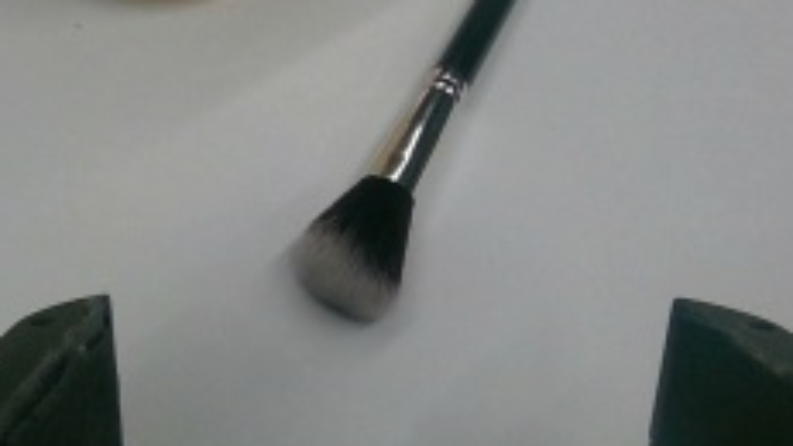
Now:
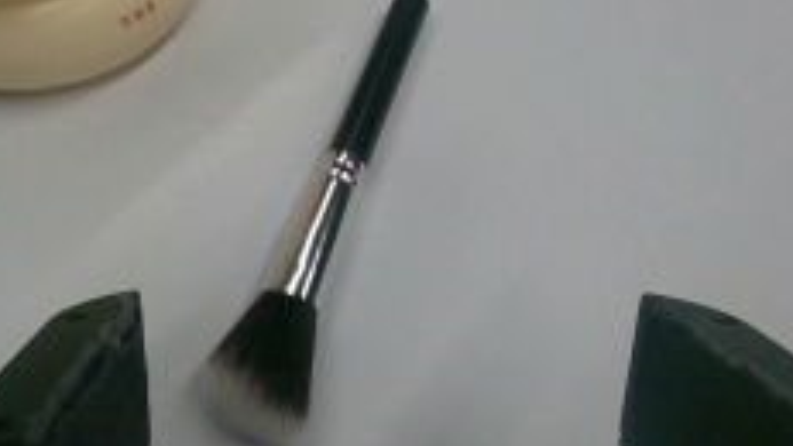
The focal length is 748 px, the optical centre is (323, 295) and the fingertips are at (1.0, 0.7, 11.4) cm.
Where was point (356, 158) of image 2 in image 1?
[460, 77]
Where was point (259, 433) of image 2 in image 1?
[351, 298]
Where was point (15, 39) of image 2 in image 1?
out of view
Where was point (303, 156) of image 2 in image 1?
[404, 77]
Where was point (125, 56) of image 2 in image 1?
out of view
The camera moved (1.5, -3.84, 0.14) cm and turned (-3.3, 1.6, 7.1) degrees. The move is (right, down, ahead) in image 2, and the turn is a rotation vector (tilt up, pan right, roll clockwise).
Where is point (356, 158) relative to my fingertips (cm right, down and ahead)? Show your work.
In image 1: (460, 77)
Lens distortion: small
Corrected for the turn = (460, 77) rotated by (3.3, -1.6, -7.1) degrees = (410, 16)
Parallax in y = 16 - 158 = -142 px
Pixels from centre = 16 - 295 = -279 px
Depth = (focal length × move down - pixels from centre × move ahead) / parallax = (748 × (-3.84) - (-279) × 0.14) / (-142) = (-2872.32 - (-39.06)) / (-142) = -2833.26 / (-142) = 20.0 cm
Right of the camera = (x - centre x) × depth / focal length = (356 - 323) × 20.0 / 748 = 0.9 cm
Down from the camera = (y - centre y) × depth / focal length = (158 - 295) × 20.0 / 748 = -3.7 cm
Offset = (right, down, depth) - fingertips = (0.9, -3.7, 20.0) - (1.0, 0.7, 11.4) = (-0.1, -4.4, 8.6) cm
Would closing now pinch that exact spot? no
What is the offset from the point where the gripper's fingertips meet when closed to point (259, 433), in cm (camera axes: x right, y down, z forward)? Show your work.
In image 1: (351, 298)
Lens distortion: small
Corrected for the turn = (351, 298) rotated by (3.3, -1.6, -7.1) degrees = (328, 253)
Parallax in y = 253 - 433 = -180 px
Pixels from centre = 253 - 295 = -42 px
Depth = (focal length × move down - pixels from centre × move ahead) / parallax = (748 × (-3.84) - (-42) × 0.14) / (-180) = (-2872.32 - (-5.88)) / (-180) = -2866.44 / (-180) = 15.9 cm
Right of the camera = (x - centre x) × depth / focal length = (259 - 323) × 15.9 / 748 = -1.4 cm
Down from the camera = (y - centre y) × depth / focal length = (433 - 295) × 15.9 / 748 = 2.9 cm
Offset = (right, down, depth) - fingertips = (-1.4, 2.9, 15.9) - (1.0, 0.7, 11.4) = (-2.4, 2.2, 4.5) cm
Would closing now pinch that exact spot? no
